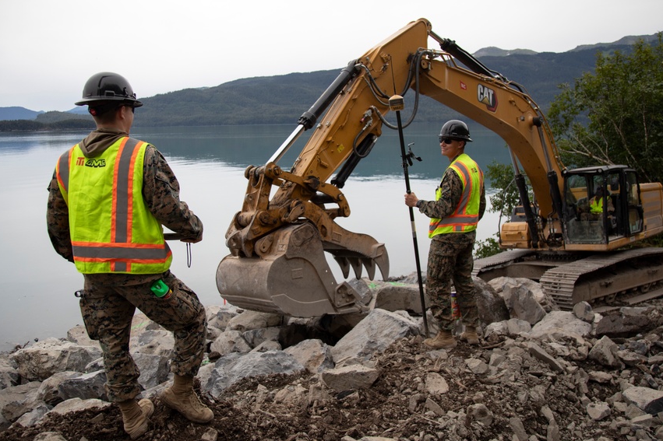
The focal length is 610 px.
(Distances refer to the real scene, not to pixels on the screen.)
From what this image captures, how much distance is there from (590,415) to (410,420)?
1460mm

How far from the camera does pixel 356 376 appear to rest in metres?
4.37

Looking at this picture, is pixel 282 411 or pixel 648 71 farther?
pixel 648 71

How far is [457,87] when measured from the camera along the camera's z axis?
7.29 m

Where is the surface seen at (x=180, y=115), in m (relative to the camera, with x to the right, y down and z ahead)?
(-9.19, -6.39, 37.15)

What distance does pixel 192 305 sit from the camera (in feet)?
11.1

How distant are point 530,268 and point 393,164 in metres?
21.1

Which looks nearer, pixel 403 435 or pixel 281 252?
pixel 403 435

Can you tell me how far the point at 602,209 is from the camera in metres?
8.90

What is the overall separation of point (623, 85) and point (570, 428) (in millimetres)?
12830

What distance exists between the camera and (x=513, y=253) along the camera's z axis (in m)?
9.93

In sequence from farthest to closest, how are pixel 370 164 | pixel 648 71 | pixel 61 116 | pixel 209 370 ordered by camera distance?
pixel 370 164 → pixel 61 116 → pixel 648 71 → pixel 209 370

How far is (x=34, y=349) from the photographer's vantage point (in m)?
6.08

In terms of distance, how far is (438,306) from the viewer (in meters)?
5.37

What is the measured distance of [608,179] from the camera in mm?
8990

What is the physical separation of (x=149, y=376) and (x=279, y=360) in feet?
3.94

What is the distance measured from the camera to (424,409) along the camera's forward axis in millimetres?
4084

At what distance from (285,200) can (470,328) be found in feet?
7.05

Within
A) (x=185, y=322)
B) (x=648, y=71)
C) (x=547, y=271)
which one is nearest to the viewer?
(x=185, y=322)

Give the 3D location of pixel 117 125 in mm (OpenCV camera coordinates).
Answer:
(-1142, -507, 3263)

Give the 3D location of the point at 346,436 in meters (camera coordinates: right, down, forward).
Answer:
(0.09, 1.29, 3.60)

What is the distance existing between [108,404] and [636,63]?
16.0m
